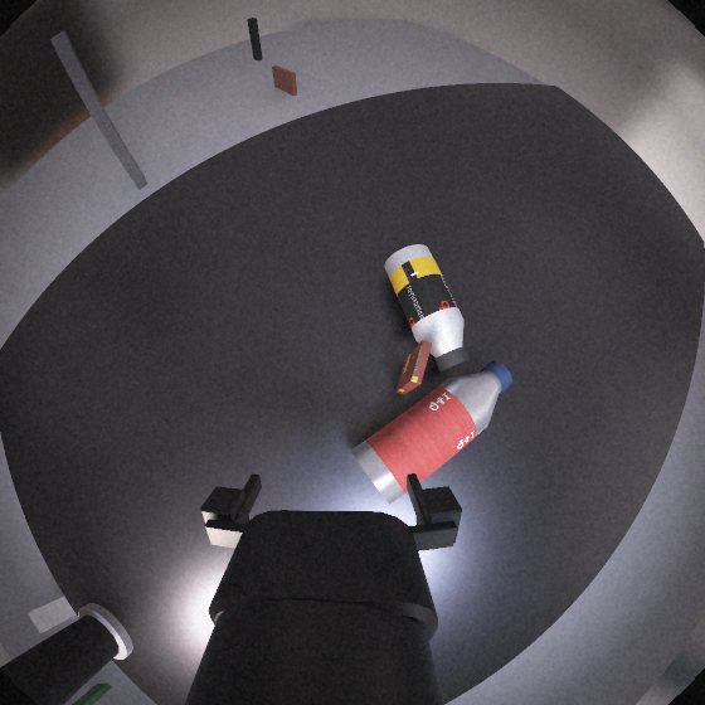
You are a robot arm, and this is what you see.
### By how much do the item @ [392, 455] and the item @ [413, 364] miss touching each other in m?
approx. 0.012 m

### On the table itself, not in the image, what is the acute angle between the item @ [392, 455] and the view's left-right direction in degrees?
approx. 35 degrees

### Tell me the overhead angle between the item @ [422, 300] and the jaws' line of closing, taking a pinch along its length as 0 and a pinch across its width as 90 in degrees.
approx. 72 degrees

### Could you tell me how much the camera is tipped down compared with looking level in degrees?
approx. 74 degrees

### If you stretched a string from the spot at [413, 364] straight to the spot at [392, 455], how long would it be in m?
approx. 0.072 m

